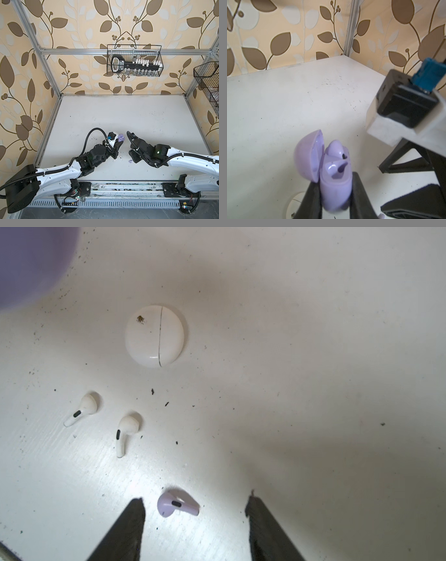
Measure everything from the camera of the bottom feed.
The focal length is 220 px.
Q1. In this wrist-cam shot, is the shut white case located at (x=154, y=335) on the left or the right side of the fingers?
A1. Pretty sure it's left.

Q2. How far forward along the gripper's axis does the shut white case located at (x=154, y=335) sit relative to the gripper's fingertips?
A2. Approximately 111 mm.

